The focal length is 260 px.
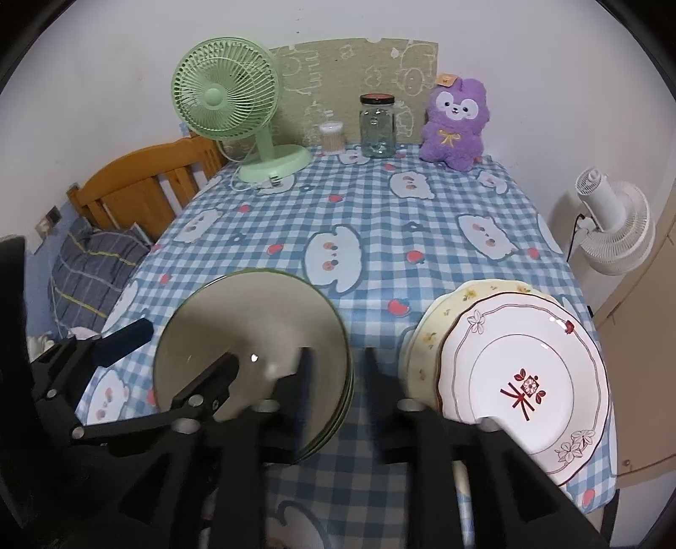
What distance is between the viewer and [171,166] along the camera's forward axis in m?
0.619

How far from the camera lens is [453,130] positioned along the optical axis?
0.407 metres

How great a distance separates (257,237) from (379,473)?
13.40 inches

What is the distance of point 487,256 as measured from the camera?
0.303 meters

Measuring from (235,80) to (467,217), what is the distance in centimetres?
43.1

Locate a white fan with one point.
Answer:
[613,224]

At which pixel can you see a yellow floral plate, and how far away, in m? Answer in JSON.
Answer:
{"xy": [431, 334], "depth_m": 0.201}

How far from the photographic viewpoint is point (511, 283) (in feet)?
0.740

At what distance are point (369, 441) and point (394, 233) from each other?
10.30 inches

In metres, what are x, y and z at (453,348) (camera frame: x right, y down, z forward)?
(0.091, 0.045, 0.184)

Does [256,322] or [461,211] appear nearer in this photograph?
[256,322]

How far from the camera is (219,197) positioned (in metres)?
0.473

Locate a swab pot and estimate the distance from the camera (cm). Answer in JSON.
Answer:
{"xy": [332, 135], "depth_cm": 49.4}

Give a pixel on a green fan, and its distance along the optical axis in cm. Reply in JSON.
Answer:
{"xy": [228, 101], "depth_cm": 32.1}

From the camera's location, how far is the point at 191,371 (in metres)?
0.140

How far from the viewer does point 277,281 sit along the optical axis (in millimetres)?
151

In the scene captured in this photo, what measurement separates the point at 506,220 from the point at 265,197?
0.425m

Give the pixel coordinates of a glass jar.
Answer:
[377, 127]

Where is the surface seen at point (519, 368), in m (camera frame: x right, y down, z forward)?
(0.163, 0.069, 0.182)

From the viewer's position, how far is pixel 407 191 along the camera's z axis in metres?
0.410

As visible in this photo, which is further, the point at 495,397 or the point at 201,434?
the point at 495,397

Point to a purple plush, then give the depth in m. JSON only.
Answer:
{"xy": [456, 123], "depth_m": 0.397}

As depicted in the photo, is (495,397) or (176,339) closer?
(176,339)
